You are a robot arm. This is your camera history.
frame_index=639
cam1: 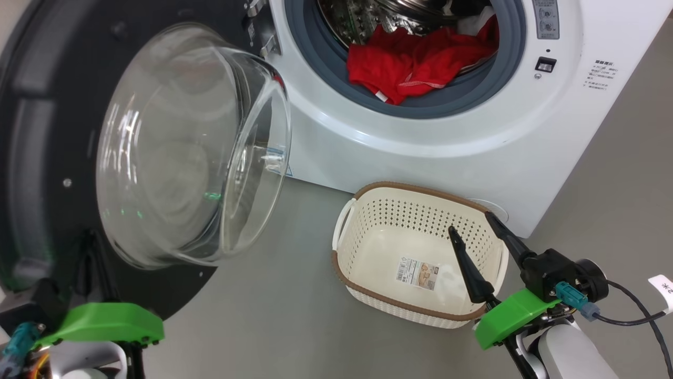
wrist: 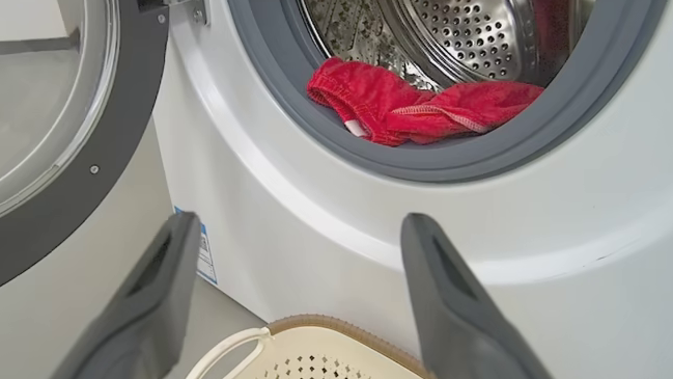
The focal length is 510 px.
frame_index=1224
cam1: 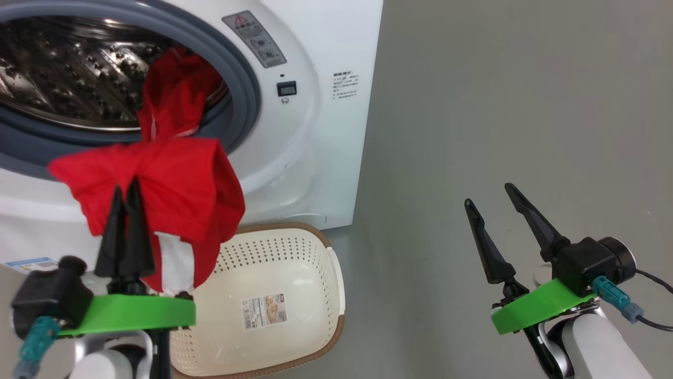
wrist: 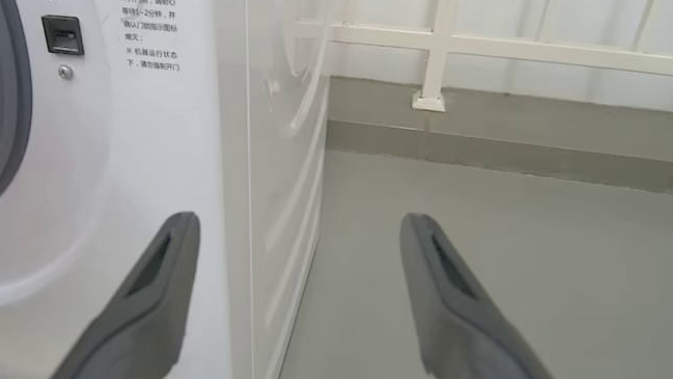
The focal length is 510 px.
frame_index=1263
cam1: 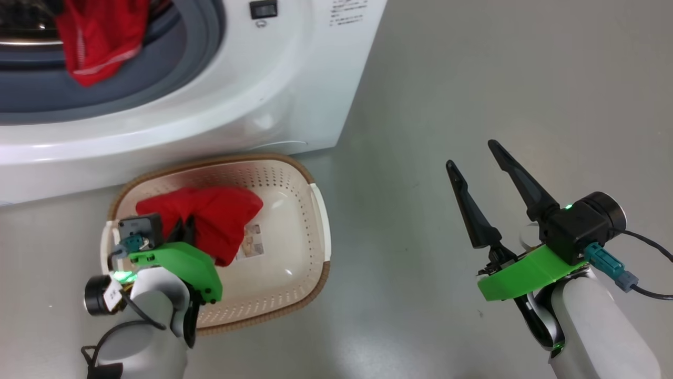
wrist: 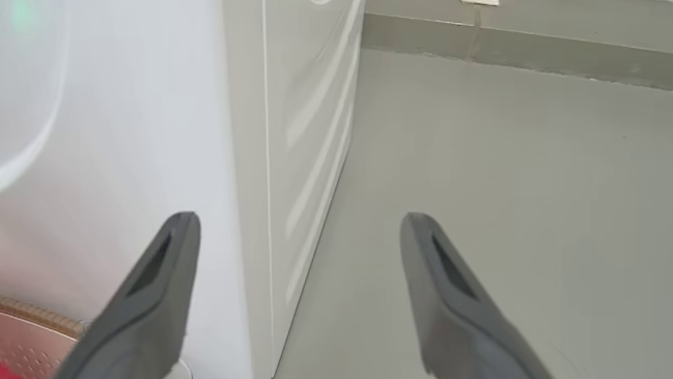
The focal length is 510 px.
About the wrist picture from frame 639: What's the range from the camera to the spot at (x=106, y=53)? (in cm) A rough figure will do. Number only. 41
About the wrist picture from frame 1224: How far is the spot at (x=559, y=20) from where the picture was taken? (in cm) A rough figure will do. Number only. 105
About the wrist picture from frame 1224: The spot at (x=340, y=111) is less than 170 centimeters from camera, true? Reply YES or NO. YES
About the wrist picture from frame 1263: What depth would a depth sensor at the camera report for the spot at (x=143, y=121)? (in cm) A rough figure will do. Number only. 23
